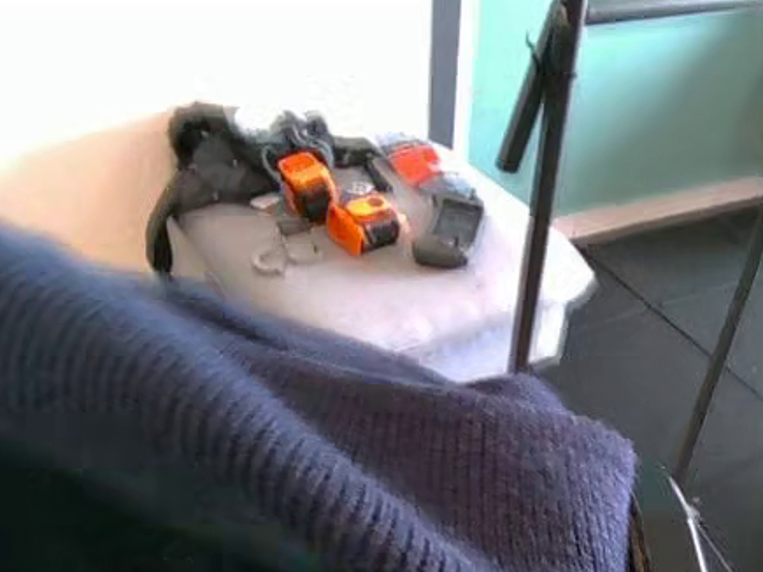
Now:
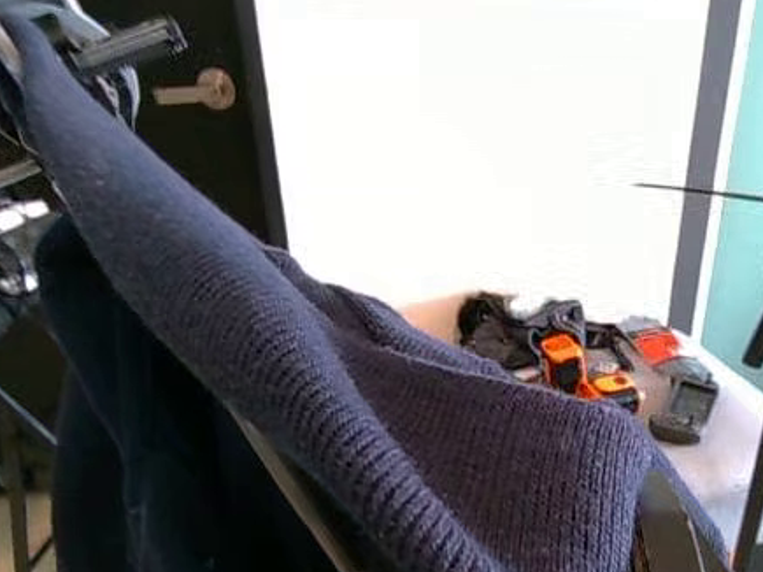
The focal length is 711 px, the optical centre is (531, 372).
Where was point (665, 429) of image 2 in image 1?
[430, 252]
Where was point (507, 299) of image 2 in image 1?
[230, 109]
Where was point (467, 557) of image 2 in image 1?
on the gripper
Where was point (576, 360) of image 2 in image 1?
[322, 182]
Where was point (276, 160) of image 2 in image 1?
out of view
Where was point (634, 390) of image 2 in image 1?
[392, 212]
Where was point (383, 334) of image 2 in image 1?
moved
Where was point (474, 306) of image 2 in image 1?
[188, 120]
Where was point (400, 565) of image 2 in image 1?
on the gripper
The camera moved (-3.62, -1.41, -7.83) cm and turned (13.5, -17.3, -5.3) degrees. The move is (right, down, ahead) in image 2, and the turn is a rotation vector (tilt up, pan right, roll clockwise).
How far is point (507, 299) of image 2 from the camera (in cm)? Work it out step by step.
Match in image 1: (230, 109)
Lens distortion: small
Corrected for the turn = (230, 109) rotated by (-13.5, 17.3, 5.3) degrees = (485, 286)
Disparity in x = 485 - 507 = -22 px
Pixels from centre = 485 - 531 = -46 px
Depth = (focal length * move right - pixels from centre * move ahead) / disparity = (711 * (-3.62) - (-46) * (-7.83)) / (-22) = (-2573.82 - 360.18) / (-22) = -2934 / (-22) = 133.4 cm
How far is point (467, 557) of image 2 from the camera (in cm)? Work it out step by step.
Match in image 1: it moves with the camera, so can't triangulate
Estimated depth ≈ 6.5 cm
